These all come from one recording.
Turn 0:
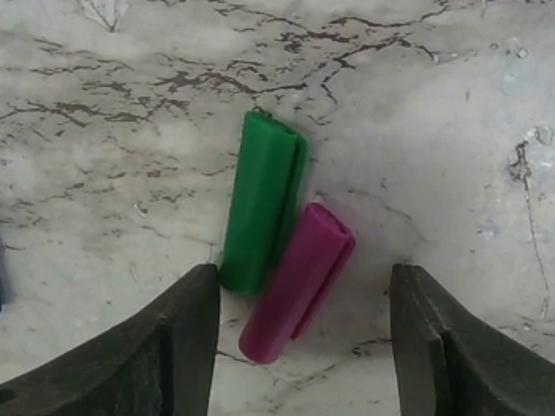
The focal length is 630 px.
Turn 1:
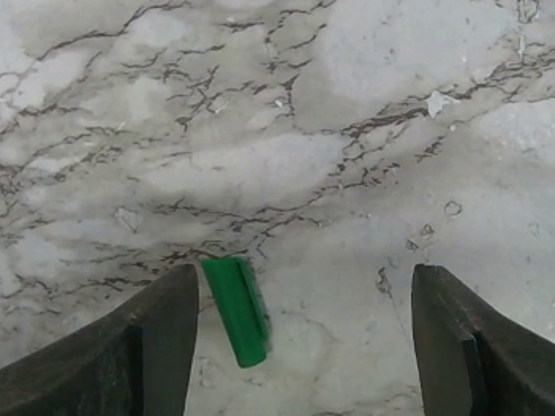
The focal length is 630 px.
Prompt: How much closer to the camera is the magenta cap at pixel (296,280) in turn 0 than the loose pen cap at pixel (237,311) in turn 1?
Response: 8.2 centimetres

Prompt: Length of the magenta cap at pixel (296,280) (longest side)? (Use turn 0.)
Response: 4.0 centimetres

